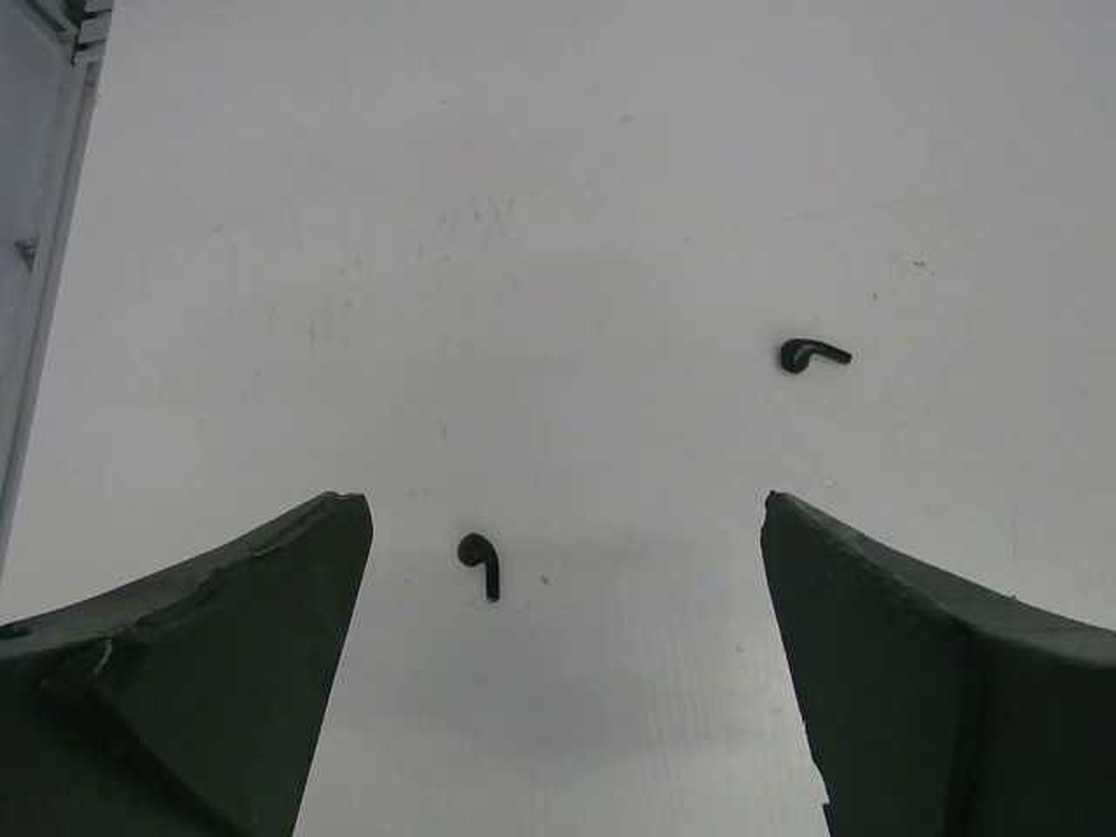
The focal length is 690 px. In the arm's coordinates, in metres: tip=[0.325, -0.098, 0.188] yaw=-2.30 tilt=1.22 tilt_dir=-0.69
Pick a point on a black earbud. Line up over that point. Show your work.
Black earbud: at (475, 550)
Where the gripper would land: (607, 590)
Offset right in the image ≈ -0.061 m
Offset up in the image ≈ 0.018 m
Image right, in the arm's axes = (cos(yaw), sin(yaw)) = (cos(-2.30), sin(-2.30)) = (-0.666, -0.746)
Image up, in the arm's axes = (-sin(yaw), cos(yaw)) = (0.746, -0.666)
Move = offset right * image right + offset up * image up = -0.061 * (-0.666, -0.746) + 0.018 * (0.746, -0.666) = (0.054, 0.034) m
Goal = tip + move = (0.325, -0.098) + (0.054, 0.034) = (0.379, -0.064) m
Distance to move = sqrt(0.054^2 + 0.034^2) = 0.064 m
Lined up to begin with (within 0.02 m)? 0.064 >= 0.02, so no
